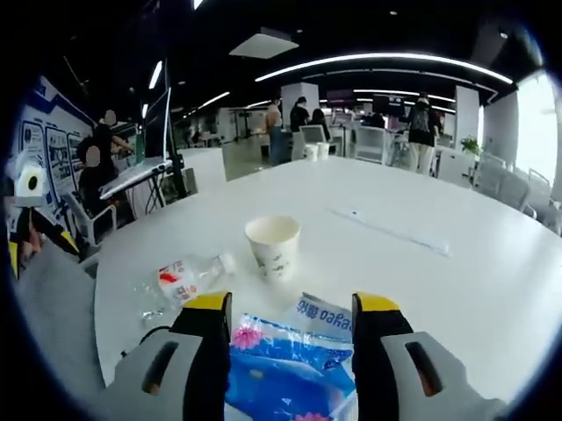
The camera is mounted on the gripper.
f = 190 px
Is it accurate to tell a viewer of this photo that the tissue pack sits on the right side of the white power strip?
No
Mirror the photo across its vertical centre line. From the white power strip, which way is the cup now, right or left?
Right
Turn this photo 90° to the right: does the bottle at (x=180, y=281) end up below or above the cup?
Above
If the wrist camera were rolled a half turn about its viewing axis before the shot, which side of the tissue pack would the bottle at (x=180, y=281) appear on, left or right?
Right
If you ran a tape measure from the lens to each object, which of the bottle at (x=180, y=281) or the tissue pack would give the smaller reading?
The tissue pack
